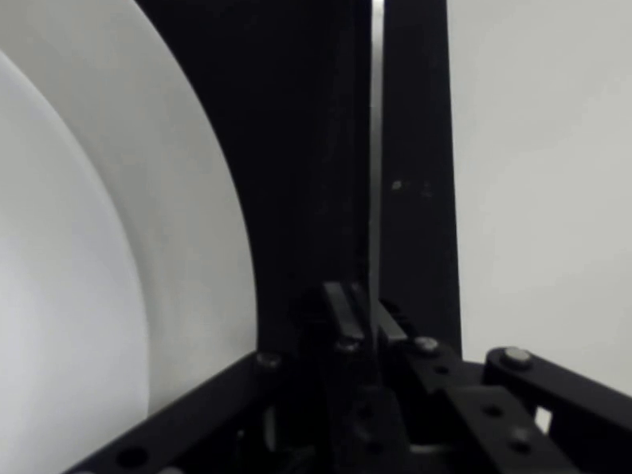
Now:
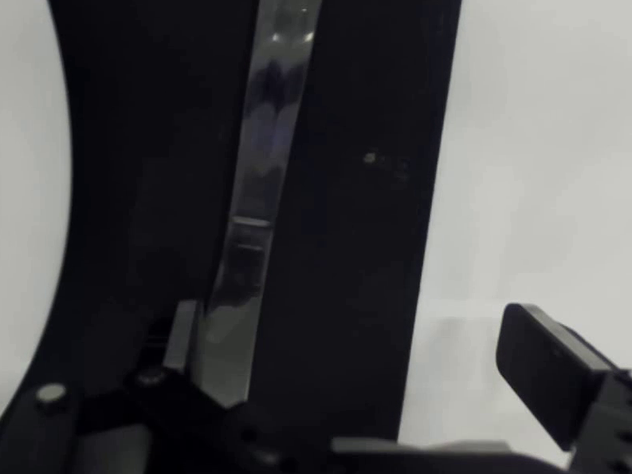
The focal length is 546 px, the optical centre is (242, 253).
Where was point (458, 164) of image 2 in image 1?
[472, 171]
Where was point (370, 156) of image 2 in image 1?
[397, 184]
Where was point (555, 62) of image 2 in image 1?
[536, 64]
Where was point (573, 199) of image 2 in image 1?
[574, 176]
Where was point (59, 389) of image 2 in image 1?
on the gripper
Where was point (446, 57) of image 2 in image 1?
[444, 82]
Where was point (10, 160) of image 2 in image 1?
[97, 274]
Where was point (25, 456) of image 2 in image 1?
on the gripper
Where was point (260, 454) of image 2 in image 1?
on the gripper
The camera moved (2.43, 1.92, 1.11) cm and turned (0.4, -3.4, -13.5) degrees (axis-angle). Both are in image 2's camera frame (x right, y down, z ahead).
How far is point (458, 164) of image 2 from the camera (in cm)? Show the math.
In image 1: (472, 171)
Lens distortion: small
Corrected for the turn = (472, 171) rotated by (-0.4, 3.4, 13.5) degrees = (524, 234)
Shift in y = 234 − 164 = 70 px
Pixels from centre = 234 − 253 = -19 px
Depth = (focal length × move down − pixels from centre × move ahead) / shift = (546 × 1.92 − (-19) × 1.11) / 70 = (1048.32 − (-21.09)) / 70 = 1069.41 / 70 = 15.3 cm
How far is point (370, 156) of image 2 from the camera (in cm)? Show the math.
In image 1: (397, 184)
Lens distortion: small
Corrected for the turn = (397, 184) rotated by (-0.4, 3.4, 13.5) degrees = (444, 229)
Shift in x = 444 − 370 = 74 px
Pixels from centre = 444 − 242 = 202 px
Depth = (focal length × move right − pixels from centre × move ahead) / shift = (546 × 2.43 − 202 × 1.11) / 74 = (1326.78 − 224.22) / 74 = 1102.56 / 74 = 14.9 cm
